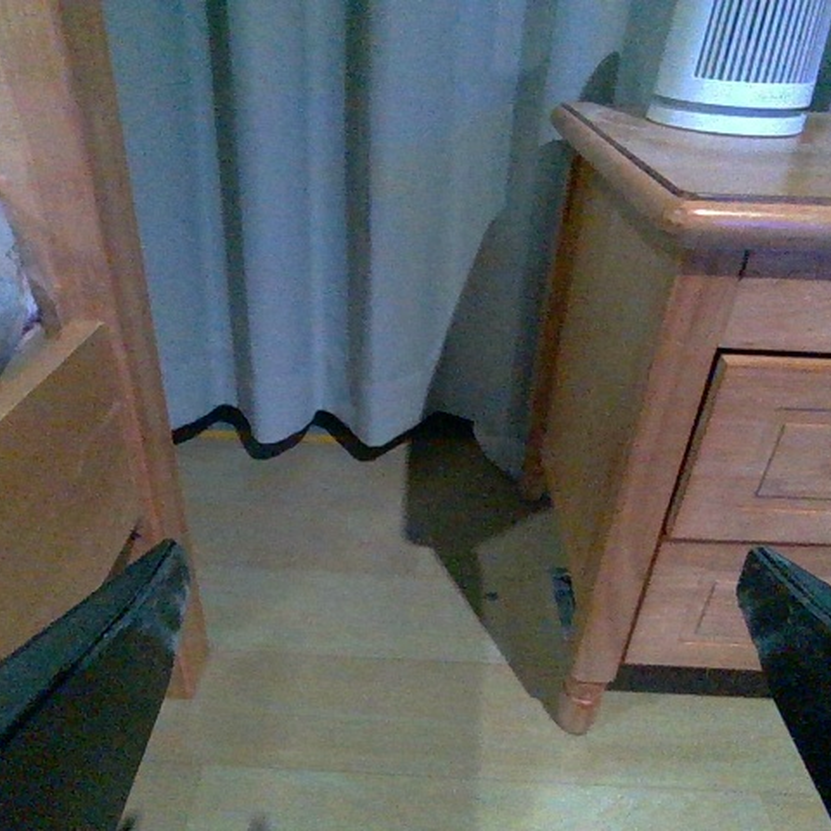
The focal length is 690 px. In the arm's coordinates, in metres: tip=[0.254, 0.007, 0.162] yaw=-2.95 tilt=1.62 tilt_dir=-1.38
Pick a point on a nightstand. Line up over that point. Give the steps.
Nightstand: at (658, 331)
Going straight down, the gripper lands: below the image
Error right in the image ≈ 0.151 m
Error up in the image ≈ 0.314 m
Image right, in the arm's axes = (cos(yaw), sin(yaw)) = (cos(-2.95), sin(-2.95)) = (-0.982, -0.190)
Image up, in the arm's axes = (-sin(yaw), cos(yaw)) = (0.190, -0.982)
Move = error right × image right + error up × image up = 0.151 × (-0.982, -0.190) + 0.314 × (0.190, -0.982) = (-0.089, -0.337) m
Target = tip + move = (0.254, 0.007) + (-0.089, -0.337) = (0.165, -0.330) m
Distance to move = √((-0.089)² + (-0.337)²) = 0.349 m
Already lined up (within 0.02 m)? 0.349 ≥ 0.02, so no
